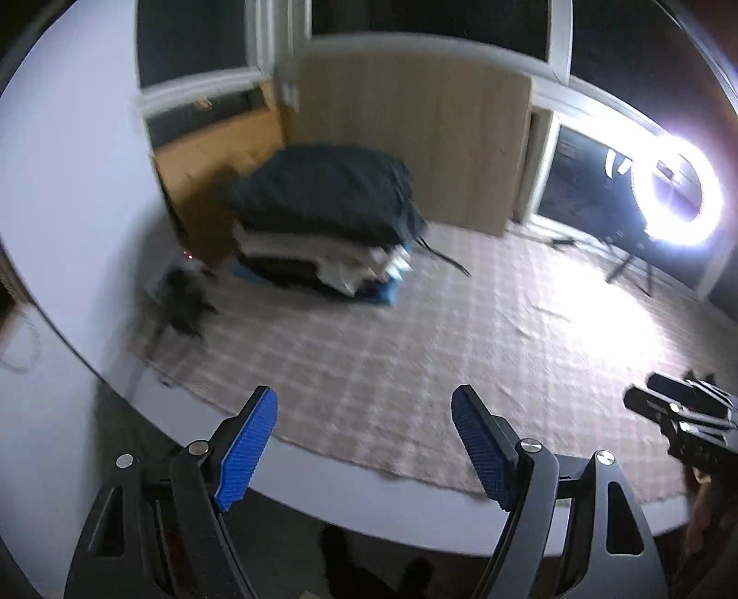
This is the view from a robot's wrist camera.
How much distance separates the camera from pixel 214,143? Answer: 42.8 cm
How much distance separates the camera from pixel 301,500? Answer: 26.6 cm
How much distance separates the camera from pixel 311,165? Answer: 41.4 cm
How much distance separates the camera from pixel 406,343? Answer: 41.3 cm
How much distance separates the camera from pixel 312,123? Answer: 55.9 cm
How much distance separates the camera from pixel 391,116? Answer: 50.5 cm
